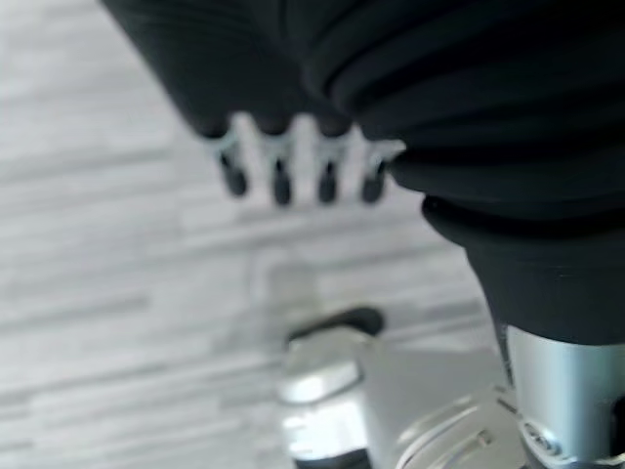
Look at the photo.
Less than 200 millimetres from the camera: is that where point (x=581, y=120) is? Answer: Yes.
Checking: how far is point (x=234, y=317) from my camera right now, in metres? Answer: About 0.568 metres.
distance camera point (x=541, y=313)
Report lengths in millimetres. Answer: It's roughly 112 millimetres from the lens.
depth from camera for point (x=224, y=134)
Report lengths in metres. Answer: Estimated at 0.126 metres.
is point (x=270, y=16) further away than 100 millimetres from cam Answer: No.
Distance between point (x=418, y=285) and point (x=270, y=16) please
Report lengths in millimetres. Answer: The distance is about 568 millimetres.
